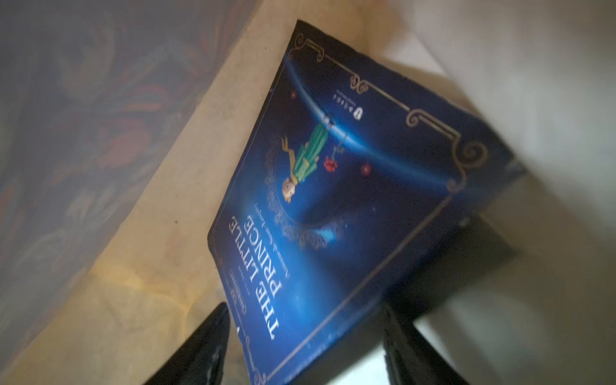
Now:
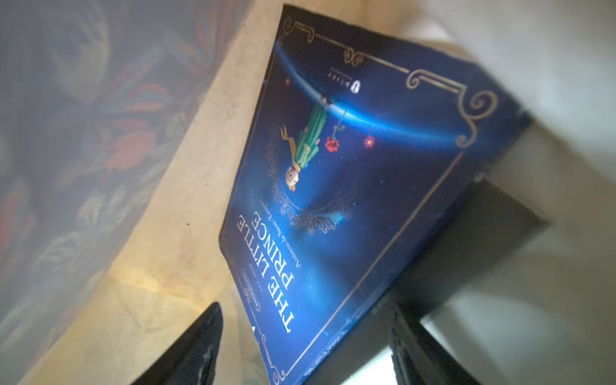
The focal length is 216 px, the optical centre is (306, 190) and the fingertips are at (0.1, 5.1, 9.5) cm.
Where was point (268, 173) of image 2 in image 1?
[265, 180]
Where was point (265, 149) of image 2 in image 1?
[264, 156]
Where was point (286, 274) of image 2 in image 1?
[275, 282]
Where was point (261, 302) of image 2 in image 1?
[248, 305]
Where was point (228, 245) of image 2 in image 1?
[217, 245]
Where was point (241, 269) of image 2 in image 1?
[229, 269]
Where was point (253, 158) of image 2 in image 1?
[251, 163]
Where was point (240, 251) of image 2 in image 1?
[229, 252]
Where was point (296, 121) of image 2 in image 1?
[298, 135]
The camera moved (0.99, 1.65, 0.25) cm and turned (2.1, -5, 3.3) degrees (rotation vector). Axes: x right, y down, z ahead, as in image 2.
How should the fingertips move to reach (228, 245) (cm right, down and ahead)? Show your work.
Same point in image 1: (217, 245)
Lens distortion: small
Corrected for the turn = (217, 245) rotated by (-2.1, 5, -3.3) degrees = (241, 256)
Disparity in x = 241 - 228 = 13 px
Pixels from centre = 241 - 306 = -65 px
Depth = (focal length * move right - pixels from centre * move ahead) / disparity = (216 * 0.99 - (-65) * 0.25) / 13 = (213.84 - (-16.25)) / 13 = 230.09 / 13 = 17.7 cm
Right of the camera: about -6.4 cm
Down from the camera: about 4.2 cm
Offset = (right, down, depth) - fingertips = (-6.4, 4.2, 17.7) - (0.1, 5.1, 9.5) = (-6.5, -0.9, 8.2) cm
Between the fingers? no
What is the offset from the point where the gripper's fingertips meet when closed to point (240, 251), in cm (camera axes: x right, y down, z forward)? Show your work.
Same point in image 1: (229, 252)
Lens distortion: small
Corrected for the turn = (229, 252) rotated by (-2.1, 5, -3.3) degrees = (253, 263)
Disparity in x = 253 - 240 = 13 px
Pixels from centre = 253 - 306 = -53 px
Depth = (focal length * move right - pixels from centre * move ahead) / disparity = (216 * 0.99 - (-53) * 0.25) / 13 = (213.84 - (-13.25)) / 13 = 227.09 / 13 = 17.5 cm
Right of the camera: about -5.4 cm
Down from the camera: about 4.6 cm
Offset = (right, down, depth) - fingertips = (-5.4, 4.6, 17.5) - (0.1, 5.1, 9.5) = (-5.5, -0.5, 8.0) cm
Between the fingers? no
